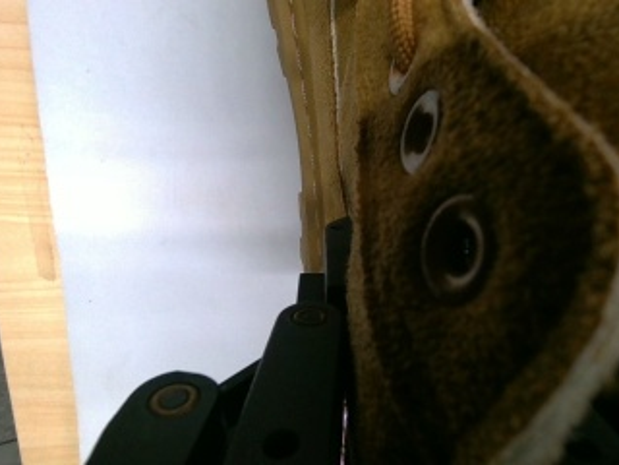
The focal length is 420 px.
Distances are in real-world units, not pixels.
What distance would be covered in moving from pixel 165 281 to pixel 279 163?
96mm

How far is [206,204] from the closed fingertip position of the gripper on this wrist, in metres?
0.149

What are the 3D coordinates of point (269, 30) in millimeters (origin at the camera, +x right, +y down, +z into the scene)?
(-20, -105, 218)

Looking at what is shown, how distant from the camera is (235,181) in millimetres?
238

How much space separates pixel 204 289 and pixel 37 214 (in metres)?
0.104

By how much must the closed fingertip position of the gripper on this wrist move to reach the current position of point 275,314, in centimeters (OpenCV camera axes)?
(-3.7, 4.3, 15.0)

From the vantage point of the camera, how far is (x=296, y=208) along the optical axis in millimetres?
244

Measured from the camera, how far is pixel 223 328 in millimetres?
262

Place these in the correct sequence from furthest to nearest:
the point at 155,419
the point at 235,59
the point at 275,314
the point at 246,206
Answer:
the point at 275,314, the point at 246,206, the point at 235,59, the point at 155,419

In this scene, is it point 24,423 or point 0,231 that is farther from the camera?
point 24,423

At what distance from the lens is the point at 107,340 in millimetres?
257

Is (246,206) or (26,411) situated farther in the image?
(26,411)

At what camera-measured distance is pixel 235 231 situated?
9.68 inches

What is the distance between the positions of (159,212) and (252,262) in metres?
0.059

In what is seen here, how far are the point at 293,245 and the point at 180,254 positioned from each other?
0.212 feet

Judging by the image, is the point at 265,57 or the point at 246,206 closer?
the point at 265,57

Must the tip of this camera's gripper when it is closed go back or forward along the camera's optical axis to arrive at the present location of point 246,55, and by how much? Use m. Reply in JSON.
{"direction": "forward", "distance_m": 0.108}

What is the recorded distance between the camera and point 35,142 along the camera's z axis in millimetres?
240

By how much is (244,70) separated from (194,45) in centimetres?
2.7

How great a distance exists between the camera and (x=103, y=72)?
0.218 meters

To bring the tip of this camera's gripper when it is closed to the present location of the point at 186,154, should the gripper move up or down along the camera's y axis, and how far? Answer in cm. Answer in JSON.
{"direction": "up", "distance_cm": 5.0}

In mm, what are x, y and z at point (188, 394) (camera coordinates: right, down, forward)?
(-19, 26, 68)

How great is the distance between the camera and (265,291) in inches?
10.14

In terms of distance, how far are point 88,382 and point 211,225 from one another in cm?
12.6

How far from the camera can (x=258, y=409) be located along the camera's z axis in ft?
0.206

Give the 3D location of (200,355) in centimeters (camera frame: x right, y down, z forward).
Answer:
(-6.8, 7.7, 26.6)

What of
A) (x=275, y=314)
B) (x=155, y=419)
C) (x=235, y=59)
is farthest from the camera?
(x=275, y=314)
